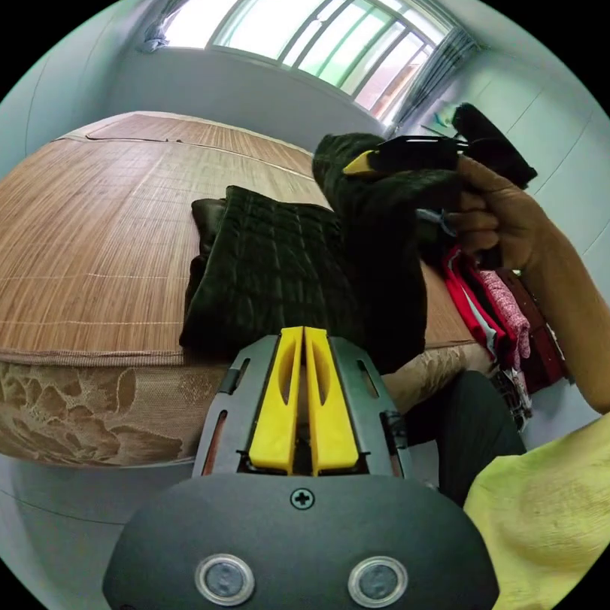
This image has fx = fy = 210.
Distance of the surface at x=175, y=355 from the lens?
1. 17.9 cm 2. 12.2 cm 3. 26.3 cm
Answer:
3. 26.3 cm
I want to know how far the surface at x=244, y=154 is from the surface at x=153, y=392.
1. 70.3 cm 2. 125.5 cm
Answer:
2. 125.5 cm
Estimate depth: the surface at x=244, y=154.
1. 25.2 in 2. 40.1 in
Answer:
2. 40.1 in
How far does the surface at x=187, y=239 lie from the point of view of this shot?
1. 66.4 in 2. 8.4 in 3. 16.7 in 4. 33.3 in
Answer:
3. 16.7 in
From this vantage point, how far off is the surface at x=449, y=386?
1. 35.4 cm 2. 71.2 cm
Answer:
2. 71.2 cm
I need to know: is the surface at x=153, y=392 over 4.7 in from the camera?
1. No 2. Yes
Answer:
2. Yes
